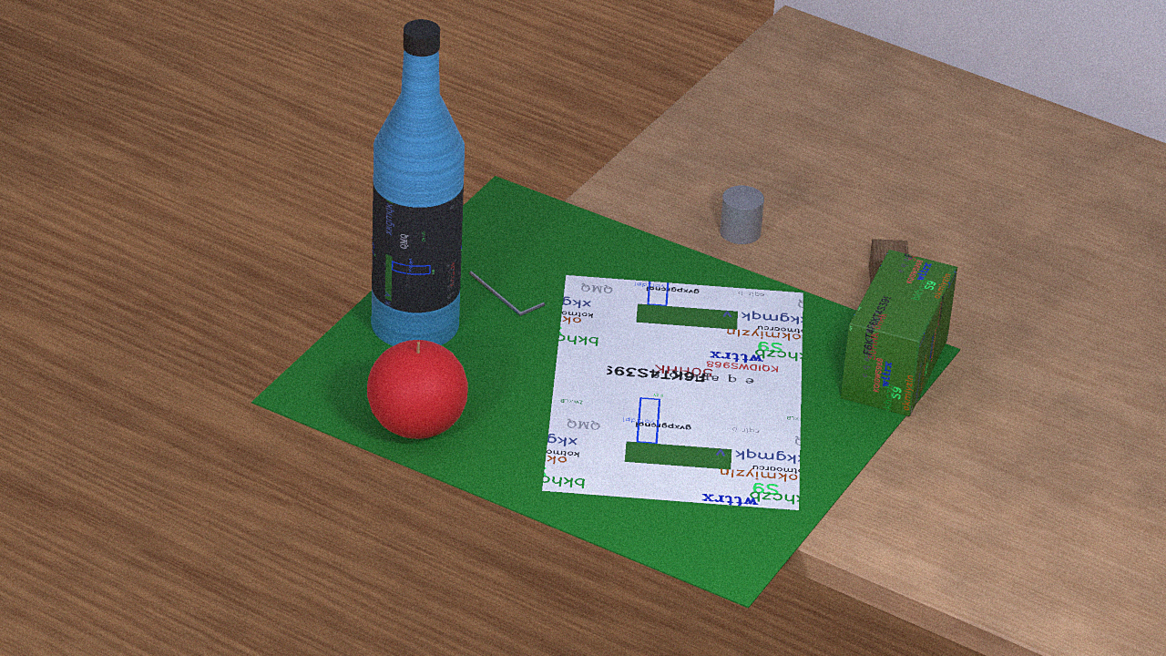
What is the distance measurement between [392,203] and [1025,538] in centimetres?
59.1

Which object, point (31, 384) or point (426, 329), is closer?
point (426, 329)

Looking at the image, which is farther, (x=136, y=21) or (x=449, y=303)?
(x=136, y=21)

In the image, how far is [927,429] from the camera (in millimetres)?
2942

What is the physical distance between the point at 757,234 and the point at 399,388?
0.45 meters

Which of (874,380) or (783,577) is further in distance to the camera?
(783,577)

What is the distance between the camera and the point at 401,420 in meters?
2.86

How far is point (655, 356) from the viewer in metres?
3.00

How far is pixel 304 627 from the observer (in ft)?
12.04

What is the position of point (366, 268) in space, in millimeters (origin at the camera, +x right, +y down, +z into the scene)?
(-259, -71, 4176)

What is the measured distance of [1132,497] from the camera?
2.88 metres

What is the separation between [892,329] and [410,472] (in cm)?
107.6

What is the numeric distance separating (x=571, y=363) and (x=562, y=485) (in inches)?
6.41

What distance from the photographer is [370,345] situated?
2.99 meters

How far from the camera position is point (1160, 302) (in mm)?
3100

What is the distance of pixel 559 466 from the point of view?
287.7 centimetres

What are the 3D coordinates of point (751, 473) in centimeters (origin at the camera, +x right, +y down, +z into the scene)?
(13.9, 12.0, 288.2)
